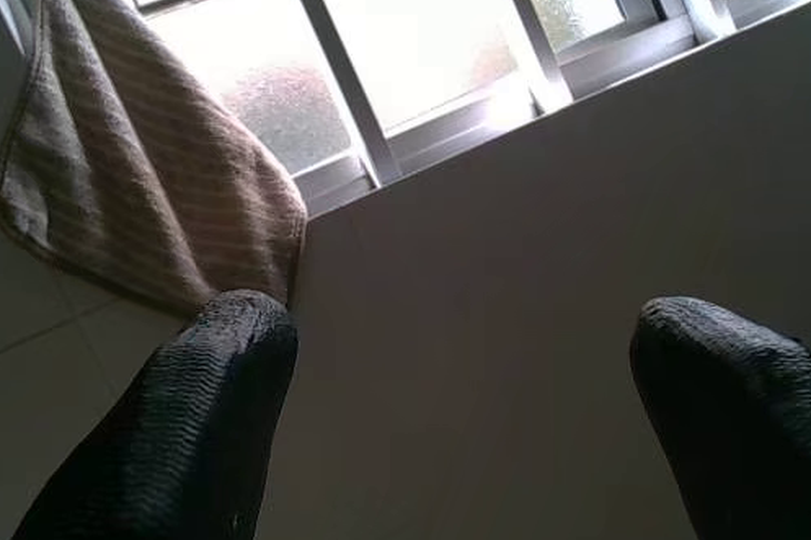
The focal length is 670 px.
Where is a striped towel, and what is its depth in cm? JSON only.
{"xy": [132, 183], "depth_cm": 42.7}
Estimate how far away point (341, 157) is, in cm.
53.3
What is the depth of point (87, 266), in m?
0.41
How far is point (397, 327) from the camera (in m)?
0.47
